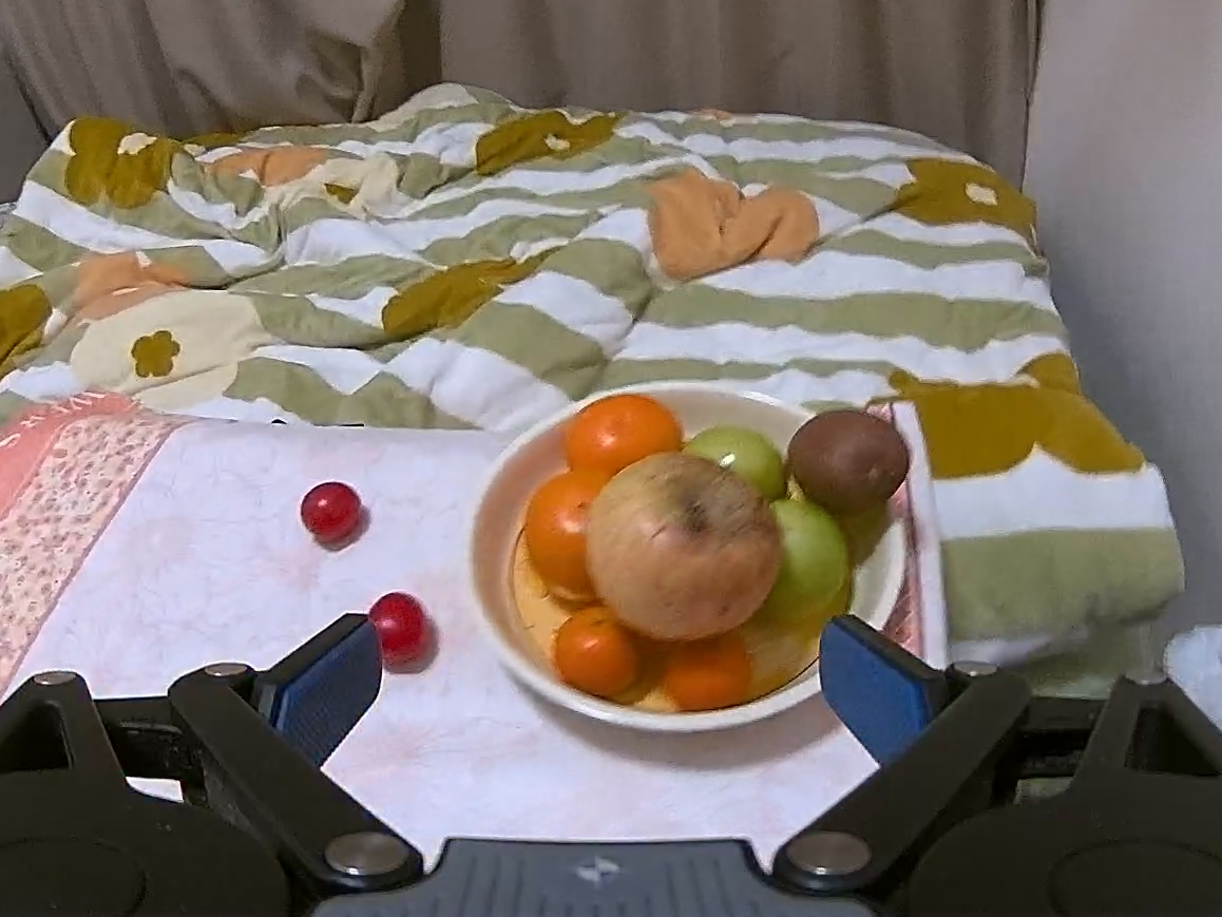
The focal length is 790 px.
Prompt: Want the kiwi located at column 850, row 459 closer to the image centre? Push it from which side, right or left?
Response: Right

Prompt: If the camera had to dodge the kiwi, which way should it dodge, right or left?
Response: Left

